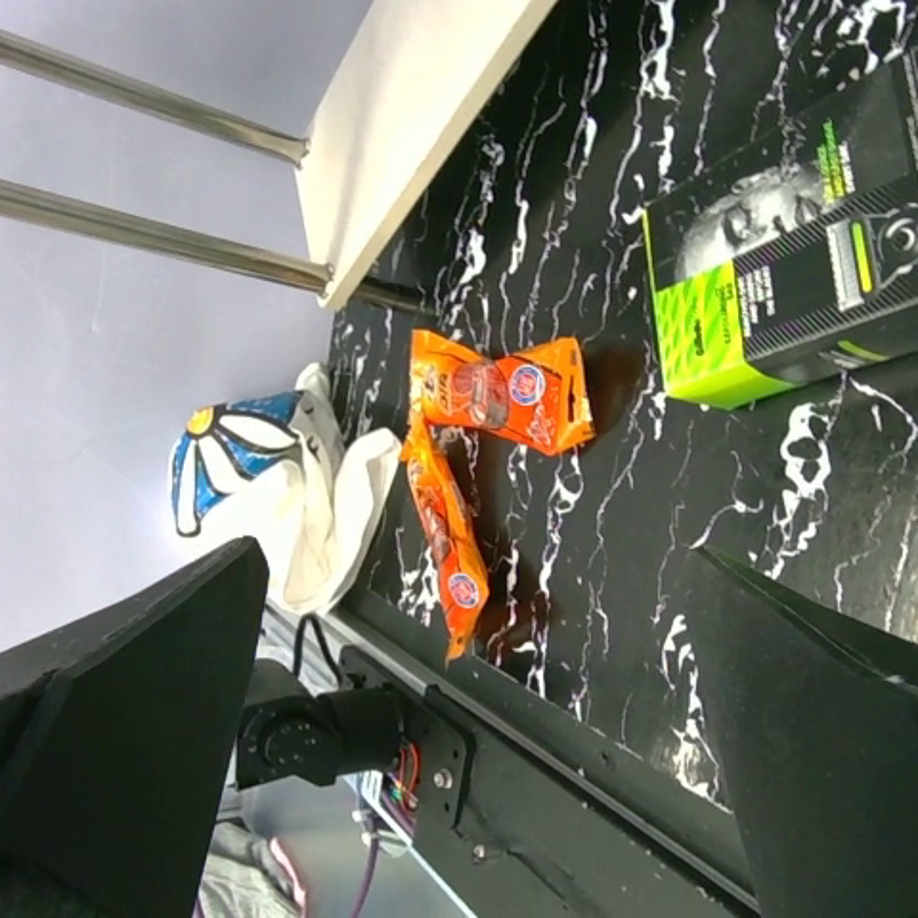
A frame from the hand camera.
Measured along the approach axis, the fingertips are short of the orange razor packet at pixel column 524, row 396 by 259 mm.
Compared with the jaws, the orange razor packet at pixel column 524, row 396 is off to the right.
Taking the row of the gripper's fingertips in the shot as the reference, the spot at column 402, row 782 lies below it.
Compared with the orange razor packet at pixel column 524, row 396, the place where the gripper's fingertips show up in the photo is lower.
